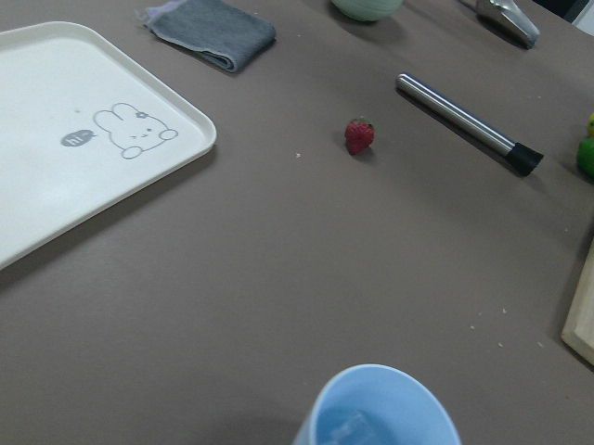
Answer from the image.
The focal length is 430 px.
1. Which one is closer to the lens, the spot at column 5, row 311 or the spot at column 464, row 132, in this image?
The spot at column 5, row 311 is closer.
2. Judging by depth only, is the spot at column 347, row 27 nearer to the viewer than the spot at column 449, row 223? Return a boolean.
False
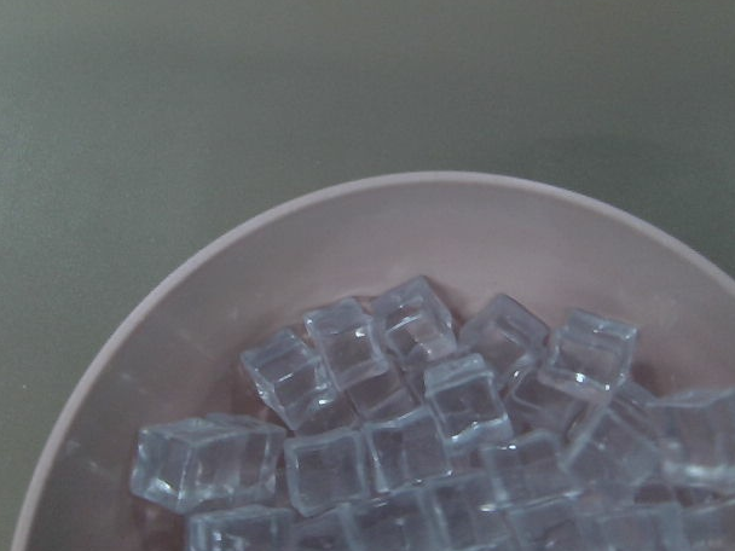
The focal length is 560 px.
3. Which one is closer to the lens, the spot at column 420, row 4 or the spot at column 69, row 220, in this image?
The spot at column 69, row 220 is closer.
4. Judging by depth only, is the spot at column 713, row 166 nearer to the viewer than the spot at column 665, row 352? Return a boolean.
False
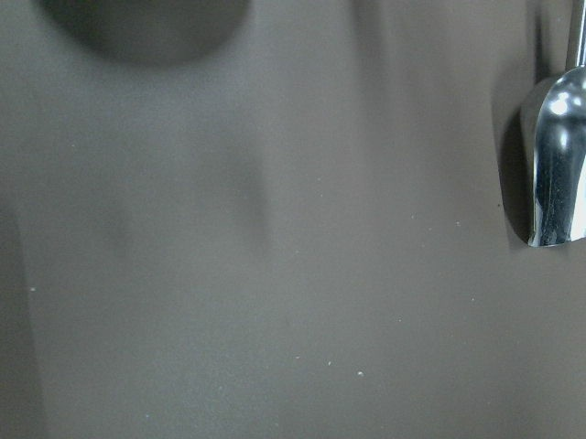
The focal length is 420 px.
5. Which one is closer to the lens, the spot at column 452, row 138 or the spot at column 17, row 305, in this image?
The spot at column 17, row 305 is closer.
6. Judging by depth only, is the spot at column 320, row 202 nearer to the viewer than the spot at column 487, row 281? Return a boolean.
True
